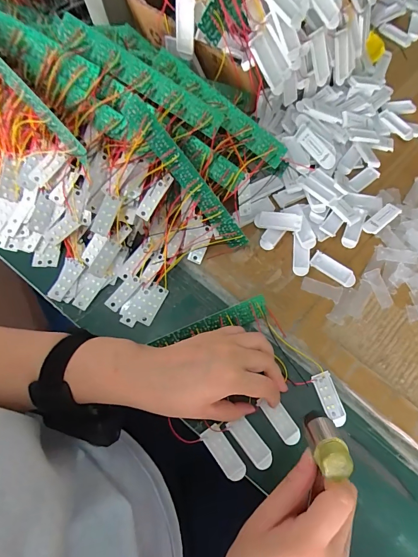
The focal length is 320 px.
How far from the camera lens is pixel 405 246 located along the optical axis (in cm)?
37.0

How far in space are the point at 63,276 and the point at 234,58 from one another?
1.047 ft

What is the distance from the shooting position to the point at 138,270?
40.1 centimetres

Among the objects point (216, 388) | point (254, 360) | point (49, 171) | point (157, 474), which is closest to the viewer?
point (216, 388)

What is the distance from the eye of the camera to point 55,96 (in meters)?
0.396

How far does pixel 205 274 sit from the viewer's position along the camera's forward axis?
15.49 inches

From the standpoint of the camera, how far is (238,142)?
1.269ft

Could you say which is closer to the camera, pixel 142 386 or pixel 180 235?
pixel 142 386

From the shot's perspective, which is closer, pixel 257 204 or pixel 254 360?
pixel 254 360

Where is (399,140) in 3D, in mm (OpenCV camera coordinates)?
(280, -199, 450)

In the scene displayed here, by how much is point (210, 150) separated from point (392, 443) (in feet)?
1.209

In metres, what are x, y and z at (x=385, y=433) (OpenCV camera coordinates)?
(0.189, 0.167, 0.299)

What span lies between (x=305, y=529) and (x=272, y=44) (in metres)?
0.452

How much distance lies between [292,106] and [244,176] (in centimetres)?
16.2

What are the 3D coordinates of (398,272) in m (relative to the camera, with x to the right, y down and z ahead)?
(0.230, -0.008, 0.357)

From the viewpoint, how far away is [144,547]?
307mm

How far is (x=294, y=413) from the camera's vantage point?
317mm

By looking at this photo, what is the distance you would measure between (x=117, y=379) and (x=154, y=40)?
45.0cm

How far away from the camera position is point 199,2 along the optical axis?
15.55 inches

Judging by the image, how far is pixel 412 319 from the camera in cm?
34.0

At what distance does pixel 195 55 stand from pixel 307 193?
213 millimetres

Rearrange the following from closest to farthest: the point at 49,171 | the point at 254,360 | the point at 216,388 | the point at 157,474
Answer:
the point at 216,388 < the point at 254,360 < the point at 157,474 < the point at 49,171
